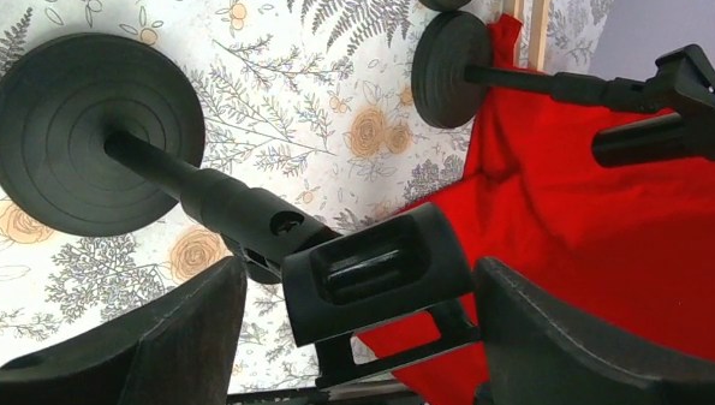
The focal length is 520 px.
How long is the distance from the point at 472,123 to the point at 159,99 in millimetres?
343

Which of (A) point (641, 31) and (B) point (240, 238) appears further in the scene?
(A) point (641, 31)

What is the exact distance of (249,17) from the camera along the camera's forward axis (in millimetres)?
332

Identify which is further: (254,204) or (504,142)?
(504,142)

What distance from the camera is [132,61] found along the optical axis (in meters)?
0.277

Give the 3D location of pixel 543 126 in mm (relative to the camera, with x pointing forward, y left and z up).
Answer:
(517, -189, 77)

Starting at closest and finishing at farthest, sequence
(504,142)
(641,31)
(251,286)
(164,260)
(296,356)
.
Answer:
(164,260)
(251,286)
(296,356)
(504,142)
(641,31)

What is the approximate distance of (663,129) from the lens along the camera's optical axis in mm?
378

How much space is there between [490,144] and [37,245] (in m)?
0.416

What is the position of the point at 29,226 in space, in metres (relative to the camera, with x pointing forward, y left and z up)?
(0.281, 0.177, -0.013)

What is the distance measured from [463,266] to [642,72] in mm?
742

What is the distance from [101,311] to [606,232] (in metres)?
0.488

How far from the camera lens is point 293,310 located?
12.6 cm

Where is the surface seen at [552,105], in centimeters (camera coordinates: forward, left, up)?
(51.3, -19.6, 9.8)

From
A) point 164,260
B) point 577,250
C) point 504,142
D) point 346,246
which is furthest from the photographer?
point 577,250

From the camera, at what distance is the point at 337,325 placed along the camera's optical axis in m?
0.123

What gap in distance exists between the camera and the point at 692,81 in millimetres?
326

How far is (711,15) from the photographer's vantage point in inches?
27.02

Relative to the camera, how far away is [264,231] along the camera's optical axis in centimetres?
16.6

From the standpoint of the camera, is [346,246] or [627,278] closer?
[346,246]

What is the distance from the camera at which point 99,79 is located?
10.52 inches

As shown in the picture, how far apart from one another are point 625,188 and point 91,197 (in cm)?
48.4

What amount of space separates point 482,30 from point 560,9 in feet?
0.613
